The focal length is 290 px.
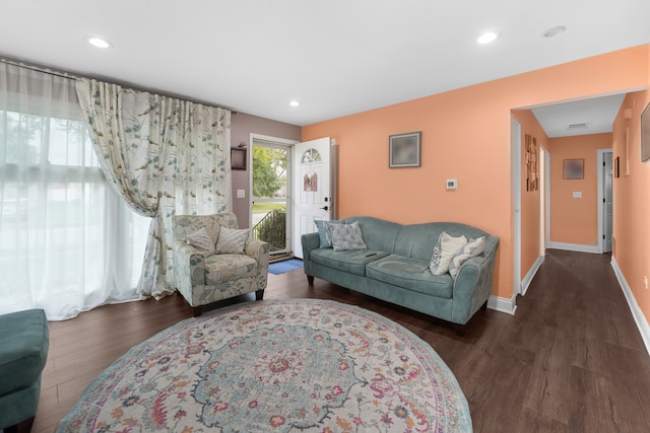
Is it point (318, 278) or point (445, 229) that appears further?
point (318, 278)

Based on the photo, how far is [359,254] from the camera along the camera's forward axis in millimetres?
3537

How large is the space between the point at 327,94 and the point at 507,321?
319 cm

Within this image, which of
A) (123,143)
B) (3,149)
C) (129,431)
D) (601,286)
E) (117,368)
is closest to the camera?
(129,431)

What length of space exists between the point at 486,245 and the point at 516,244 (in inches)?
33.4

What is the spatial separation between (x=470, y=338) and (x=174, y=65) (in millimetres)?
3704

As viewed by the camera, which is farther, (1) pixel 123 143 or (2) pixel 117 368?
(1) pixel 123 143

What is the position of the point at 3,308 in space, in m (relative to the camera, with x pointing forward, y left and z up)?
(2.58, 2.91, -0.84)

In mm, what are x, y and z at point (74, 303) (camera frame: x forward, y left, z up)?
(2920, 2561, -894)

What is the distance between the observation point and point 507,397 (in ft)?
5.72

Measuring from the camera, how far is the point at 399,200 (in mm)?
3916

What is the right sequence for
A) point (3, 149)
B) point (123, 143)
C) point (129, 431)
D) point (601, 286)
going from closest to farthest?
1. point (129, 431)
2. point (3, 149)
3. point (123, 143)
4. point (601, 286)

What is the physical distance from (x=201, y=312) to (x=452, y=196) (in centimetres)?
306

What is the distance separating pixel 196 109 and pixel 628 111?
5.14m

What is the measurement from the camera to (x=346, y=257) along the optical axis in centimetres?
344

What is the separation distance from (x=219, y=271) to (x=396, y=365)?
72.7 inches

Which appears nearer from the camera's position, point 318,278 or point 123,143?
point 123,143

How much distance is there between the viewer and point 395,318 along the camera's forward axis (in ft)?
9.29

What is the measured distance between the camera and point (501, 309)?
9.93 ft

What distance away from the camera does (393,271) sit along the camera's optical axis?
290cm

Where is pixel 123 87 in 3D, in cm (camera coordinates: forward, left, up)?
(321, 227, 145)

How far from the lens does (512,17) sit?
1968mm

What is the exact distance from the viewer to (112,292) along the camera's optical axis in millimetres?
3213
